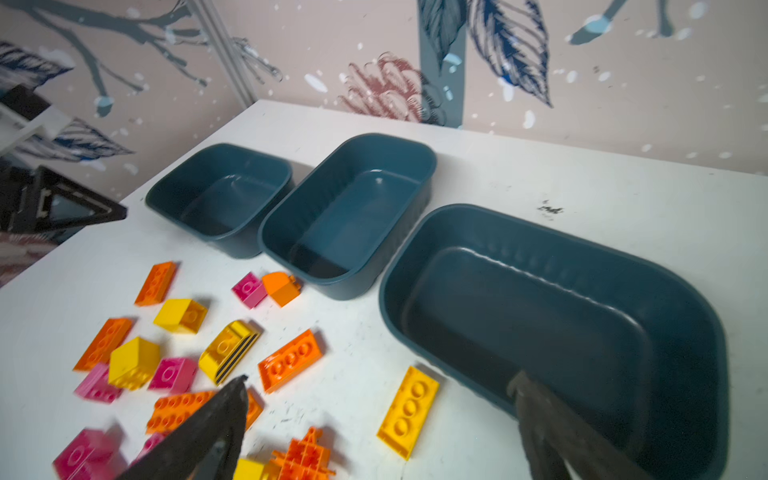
Turn this picture upside down. Is the yellow brick at (180, 317) then on the left or right of the yellow lego at (398, 432)?
right
To make space for a caption beside the yellow lego at (398, 432), away from the yellow brick at (180, 317), should the image be padded on the right or left edge?
right
